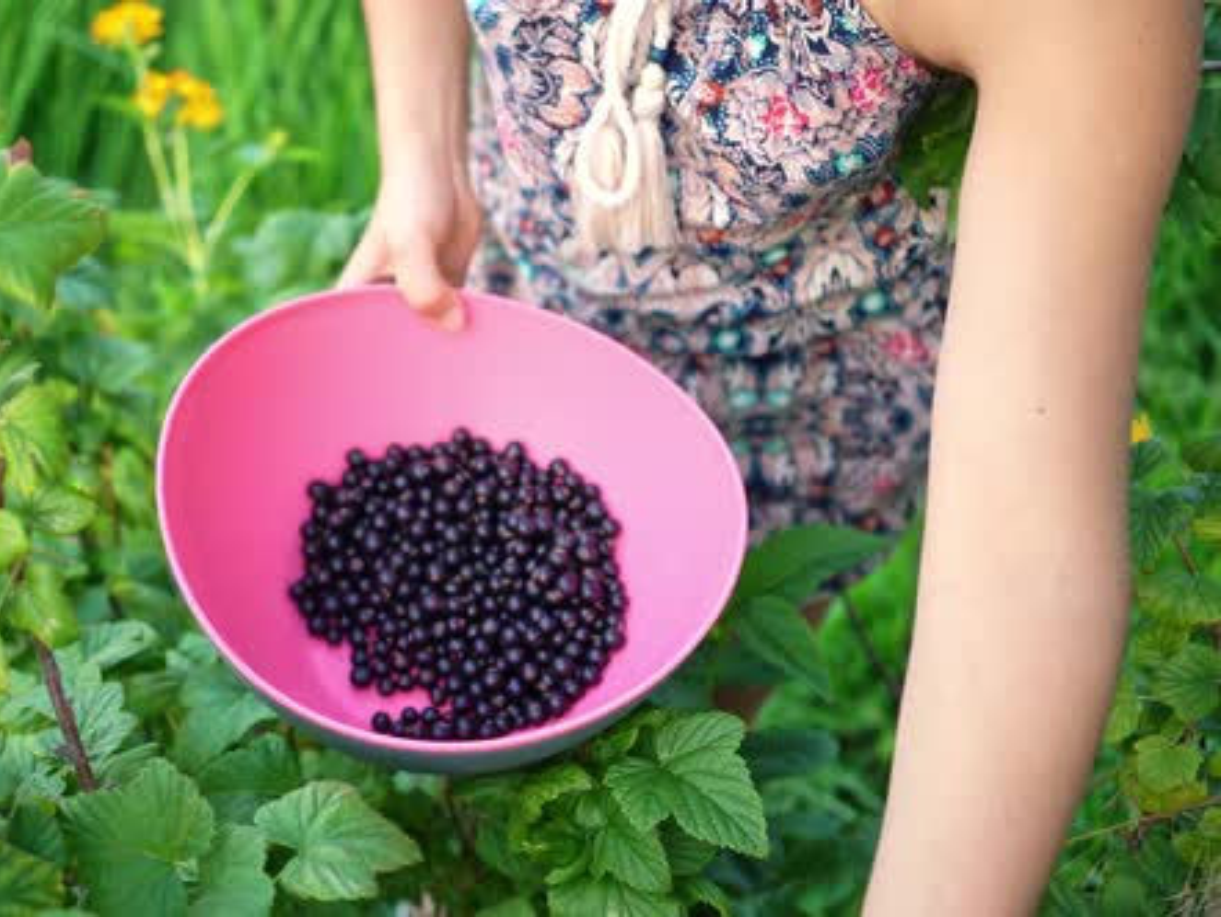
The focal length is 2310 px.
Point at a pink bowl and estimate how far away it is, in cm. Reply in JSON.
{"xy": [418, 399], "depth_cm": 107.3}
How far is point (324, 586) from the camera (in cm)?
103.7
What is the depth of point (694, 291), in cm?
104.1
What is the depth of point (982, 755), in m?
0.797
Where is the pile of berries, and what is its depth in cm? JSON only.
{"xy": [465, 584], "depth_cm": 101.9}
